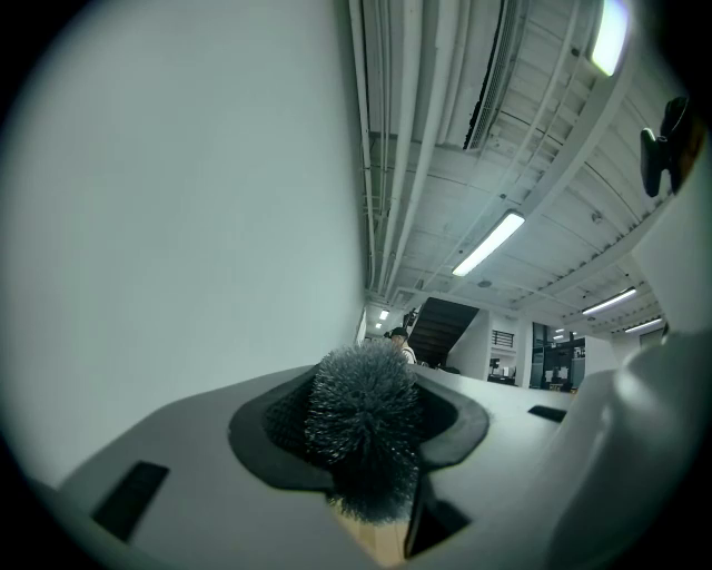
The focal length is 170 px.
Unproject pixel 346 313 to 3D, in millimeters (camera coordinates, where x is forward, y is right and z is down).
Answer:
(2040, -102, 345)

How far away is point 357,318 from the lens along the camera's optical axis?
124.02 inches

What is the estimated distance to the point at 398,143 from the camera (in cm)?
85.3

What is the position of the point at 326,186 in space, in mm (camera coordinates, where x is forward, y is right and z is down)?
(772, -143, -500)

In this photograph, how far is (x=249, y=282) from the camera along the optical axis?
0.44m

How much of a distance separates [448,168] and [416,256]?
56.67 inches

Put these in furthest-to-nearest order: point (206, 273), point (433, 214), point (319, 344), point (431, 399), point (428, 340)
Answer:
point (428, 340) → point (433, 214) → point (319, 344) → point (206, 273) → point (431, 399)

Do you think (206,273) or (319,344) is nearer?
(206,273)

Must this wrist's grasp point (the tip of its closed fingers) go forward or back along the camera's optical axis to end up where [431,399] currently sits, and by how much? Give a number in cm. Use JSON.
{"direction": "back", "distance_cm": 4.1}

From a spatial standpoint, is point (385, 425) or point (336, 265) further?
point (336, 265)

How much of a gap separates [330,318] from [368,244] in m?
1.32

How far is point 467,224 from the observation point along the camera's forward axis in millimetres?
1629

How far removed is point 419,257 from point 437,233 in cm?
60.9

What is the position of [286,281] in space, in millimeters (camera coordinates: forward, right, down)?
(640, -272, -17)

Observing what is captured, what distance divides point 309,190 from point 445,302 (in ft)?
10.69

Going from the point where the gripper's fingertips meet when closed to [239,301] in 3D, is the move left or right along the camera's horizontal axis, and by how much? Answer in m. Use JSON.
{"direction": "left", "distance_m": 0.329}

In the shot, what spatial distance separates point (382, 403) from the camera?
7.6 centimetres

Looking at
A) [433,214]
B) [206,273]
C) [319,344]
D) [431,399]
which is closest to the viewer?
[431,399]

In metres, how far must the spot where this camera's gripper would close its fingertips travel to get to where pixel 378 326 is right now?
4.99

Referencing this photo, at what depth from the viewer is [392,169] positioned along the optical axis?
1313 millimetres

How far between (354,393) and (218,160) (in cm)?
45.9

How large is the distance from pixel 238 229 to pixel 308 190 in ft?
1.25

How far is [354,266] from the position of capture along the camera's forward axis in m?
1.89

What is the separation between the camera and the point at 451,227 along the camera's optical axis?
1765 mm

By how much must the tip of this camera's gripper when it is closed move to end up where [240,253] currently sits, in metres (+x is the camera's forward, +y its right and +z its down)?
(0.279, -0.307, -0.138)

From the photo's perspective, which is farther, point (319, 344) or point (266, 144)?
point (319, 344)

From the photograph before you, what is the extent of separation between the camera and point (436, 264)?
8.202 feet
